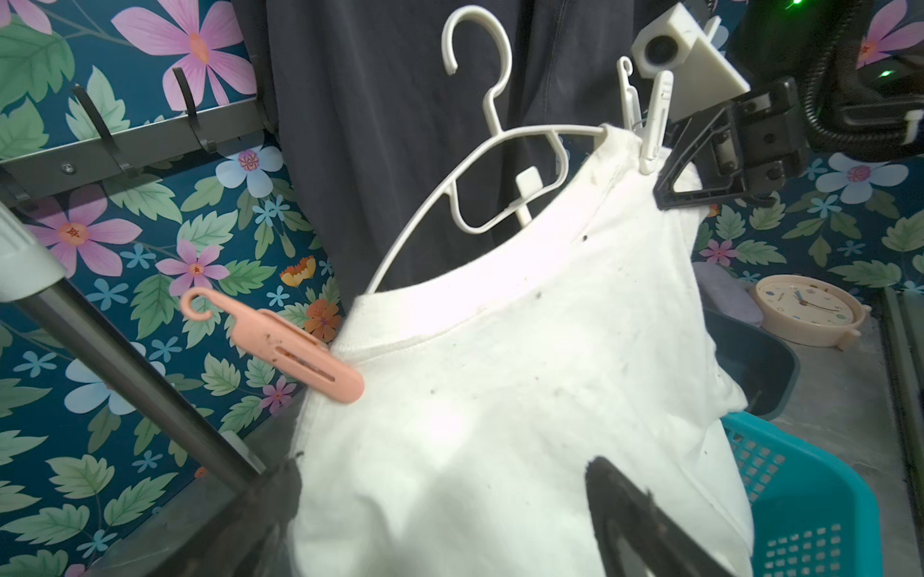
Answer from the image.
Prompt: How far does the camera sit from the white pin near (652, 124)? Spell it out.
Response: Twenty-three centimetres

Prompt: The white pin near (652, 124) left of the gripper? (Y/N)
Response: N

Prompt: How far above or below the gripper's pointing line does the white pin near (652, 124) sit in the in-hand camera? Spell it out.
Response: Up eight centimetres

